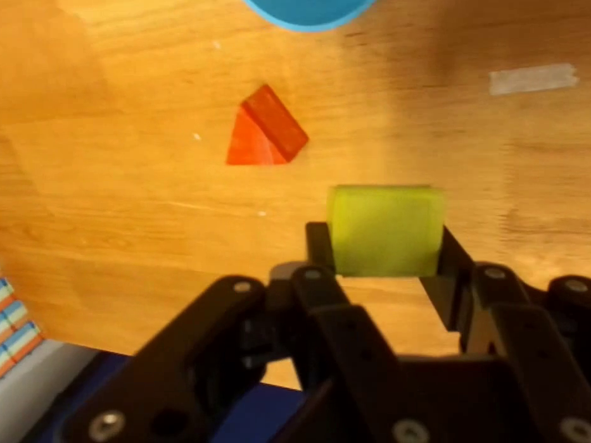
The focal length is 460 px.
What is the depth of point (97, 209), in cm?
46.0
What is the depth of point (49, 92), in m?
0.401
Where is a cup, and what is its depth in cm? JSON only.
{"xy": [311, 7], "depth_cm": 22.7}
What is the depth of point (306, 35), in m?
0.290
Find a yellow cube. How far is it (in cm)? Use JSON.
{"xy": [386, 230], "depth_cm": 14.8}
